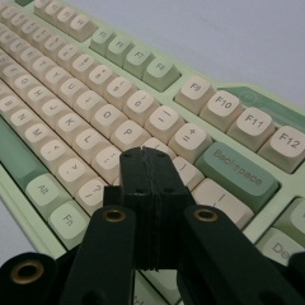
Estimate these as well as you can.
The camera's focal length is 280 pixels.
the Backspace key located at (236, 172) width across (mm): 17
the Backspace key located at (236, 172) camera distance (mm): 129
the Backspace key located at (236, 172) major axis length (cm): 3.5
